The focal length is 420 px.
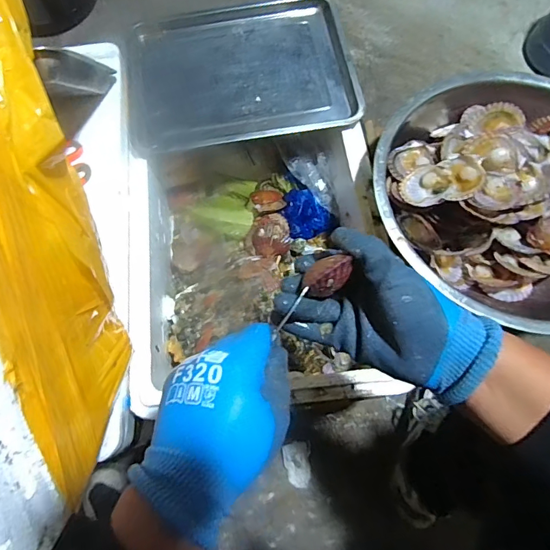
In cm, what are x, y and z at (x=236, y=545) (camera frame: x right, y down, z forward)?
(-7.6, 47.2, 81.8)

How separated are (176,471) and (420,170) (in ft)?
1.583

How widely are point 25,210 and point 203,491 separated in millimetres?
257

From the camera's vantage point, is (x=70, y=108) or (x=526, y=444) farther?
(x=70, y=108)

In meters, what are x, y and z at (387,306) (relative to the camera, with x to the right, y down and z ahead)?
(0.085, 0.022, 0.349)

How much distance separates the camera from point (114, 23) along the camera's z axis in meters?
1.049

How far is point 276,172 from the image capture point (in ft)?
2.696

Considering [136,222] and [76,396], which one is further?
[136,222]

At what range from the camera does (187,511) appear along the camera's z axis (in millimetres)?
276

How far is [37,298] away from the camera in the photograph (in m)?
0.331

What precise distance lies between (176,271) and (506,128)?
592 mm

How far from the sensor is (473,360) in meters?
0.335

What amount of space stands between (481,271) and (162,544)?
544 mm

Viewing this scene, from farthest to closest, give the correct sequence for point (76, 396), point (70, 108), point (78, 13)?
point (78, 13) > point (70, 108) > point (76, 396)

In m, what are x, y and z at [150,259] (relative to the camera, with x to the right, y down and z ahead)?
(-0.199, -0.028, 0.653)

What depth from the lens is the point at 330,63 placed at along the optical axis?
0.728 m

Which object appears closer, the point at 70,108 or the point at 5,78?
the point at 5,78

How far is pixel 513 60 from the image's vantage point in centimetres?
108.6

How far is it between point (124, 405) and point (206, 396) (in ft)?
1.104

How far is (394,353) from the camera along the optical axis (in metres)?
0.361

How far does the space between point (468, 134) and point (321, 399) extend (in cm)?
41.3

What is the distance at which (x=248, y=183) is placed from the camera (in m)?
0.830

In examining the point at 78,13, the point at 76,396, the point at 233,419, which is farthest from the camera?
the point at 78,13
